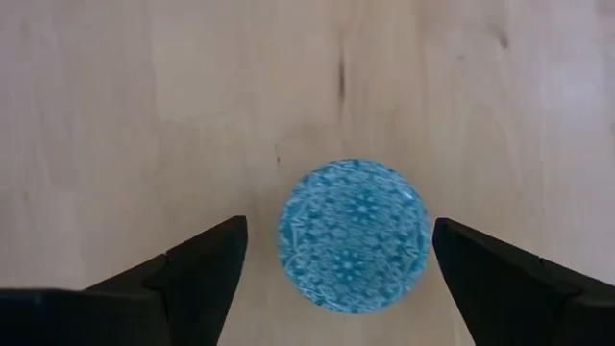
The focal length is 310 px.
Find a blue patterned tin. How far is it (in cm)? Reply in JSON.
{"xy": [353, 234], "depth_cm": 12.9}
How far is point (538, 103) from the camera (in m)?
0.172
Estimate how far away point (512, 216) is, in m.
0.170
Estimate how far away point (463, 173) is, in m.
0.170
